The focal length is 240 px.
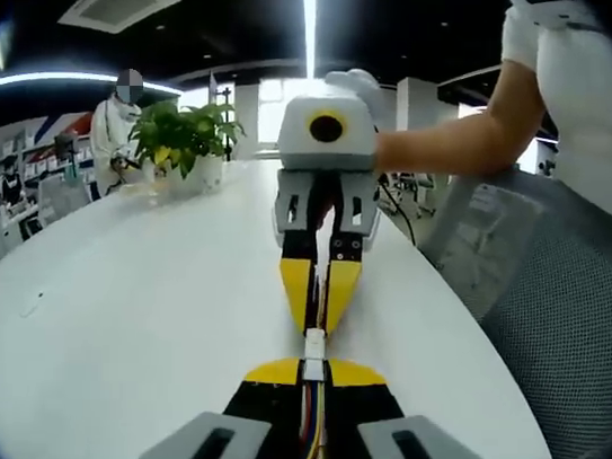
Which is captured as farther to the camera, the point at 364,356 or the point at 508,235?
the point at 508,235

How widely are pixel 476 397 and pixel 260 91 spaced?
5.789 m

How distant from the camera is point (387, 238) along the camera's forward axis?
0.386m

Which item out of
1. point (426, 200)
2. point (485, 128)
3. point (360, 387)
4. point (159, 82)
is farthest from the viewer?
point (159, 82)

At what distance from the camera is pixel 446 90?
3.944 metres

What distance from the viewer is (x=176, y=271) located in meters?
0.277

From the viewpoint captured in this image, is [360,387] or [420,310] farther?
[420,310]

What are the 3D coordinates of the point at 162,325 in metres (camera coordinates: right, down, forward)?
(-0.139, 0.088, 0.185)

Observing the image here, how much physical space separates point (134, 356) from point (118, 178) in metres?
1.434

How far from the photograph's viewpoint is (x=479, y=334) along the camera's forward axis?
16.9 cm

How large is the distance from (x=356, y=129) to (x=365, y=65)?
17.021 feet

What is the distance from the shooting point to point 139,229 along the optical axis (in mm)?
428

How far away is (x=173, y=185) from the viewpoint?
0.635 m

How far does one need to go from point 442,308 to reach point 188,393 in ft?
0.814

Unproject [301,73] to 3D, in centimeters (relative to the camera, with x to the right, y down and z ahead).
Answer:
(-14.1, -354.2, 457.9)

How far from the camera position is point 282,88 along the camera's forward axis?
4706mm

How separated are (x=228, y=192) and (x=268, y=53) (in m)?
4.450

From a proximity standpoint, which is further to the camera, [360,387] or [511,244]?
[511,244]

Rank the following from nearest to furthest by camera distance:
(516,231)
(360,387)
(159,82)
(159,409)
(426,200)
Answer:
(360,387) < (159,409) < (516,231) < (426,200) < (159,82)

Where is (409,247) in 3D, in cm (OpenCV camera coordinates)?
(16.5, 2.7, 35.4)

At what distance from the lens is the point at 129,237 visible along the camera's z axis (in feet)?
1.265

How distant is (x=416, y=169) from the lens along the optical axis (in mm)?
300

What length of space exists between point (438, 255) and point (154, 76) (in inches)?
228.51
